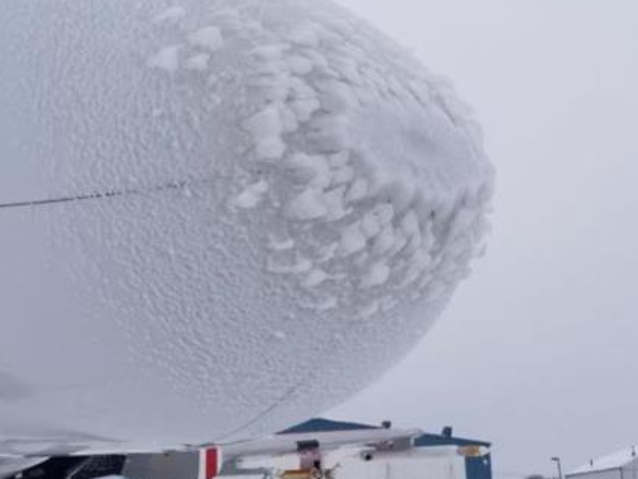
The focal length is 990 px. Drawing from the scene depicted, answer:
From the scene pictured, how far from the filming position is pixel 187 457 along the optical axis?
6.16 m

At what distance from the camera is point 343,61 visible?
217cm

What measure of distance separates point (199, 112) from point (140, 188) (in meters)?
0.20

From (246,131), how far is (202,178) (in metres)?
0.13

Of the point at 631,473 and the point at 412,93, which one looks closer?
the point at 412,93

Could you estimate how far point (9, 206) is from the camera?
210 centimetres

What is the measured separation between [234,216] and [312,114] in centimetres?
26

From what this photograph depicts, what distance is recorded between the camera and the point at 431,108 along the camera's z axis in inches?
91.9

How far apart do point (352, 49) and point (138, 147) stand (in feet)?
1.76

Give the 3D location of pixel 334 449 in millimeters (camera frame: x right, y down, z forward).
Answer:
(193, 2733, 12929)

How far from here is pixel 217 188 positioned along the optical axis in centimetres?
204

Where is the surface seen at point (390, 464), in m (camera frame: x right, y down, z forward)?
(3.06, 9.74, 43.13)

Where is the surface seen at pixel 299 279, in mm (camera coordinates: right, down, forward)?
(-43, 85, 2116)

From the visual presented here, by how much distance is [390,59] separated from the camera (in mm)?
2324

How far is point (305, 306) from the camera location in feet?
7.13

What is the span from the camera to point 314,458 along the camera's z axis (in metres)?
13.0

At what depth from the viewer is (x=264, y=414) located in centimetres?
247

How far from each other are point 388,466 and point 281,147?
139 feet

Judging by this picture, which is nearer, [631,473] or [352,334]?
[352,334]

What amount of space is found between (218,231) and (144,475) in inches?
161
